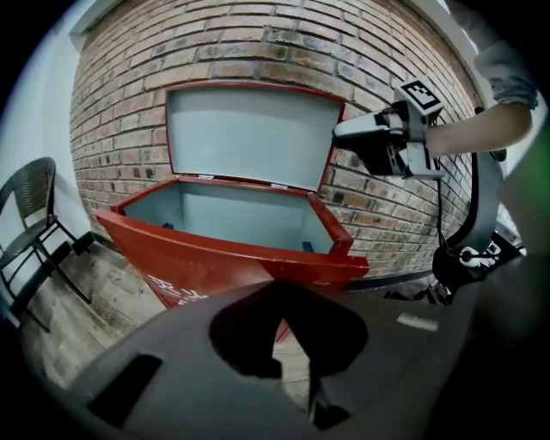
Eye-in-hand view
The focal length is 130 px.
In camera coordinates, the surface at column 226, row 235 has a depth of 34.7 cm.
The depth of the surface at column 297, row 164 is 29.1 cm.
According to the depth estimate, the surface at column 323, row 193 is 37.0 cm from the camera.
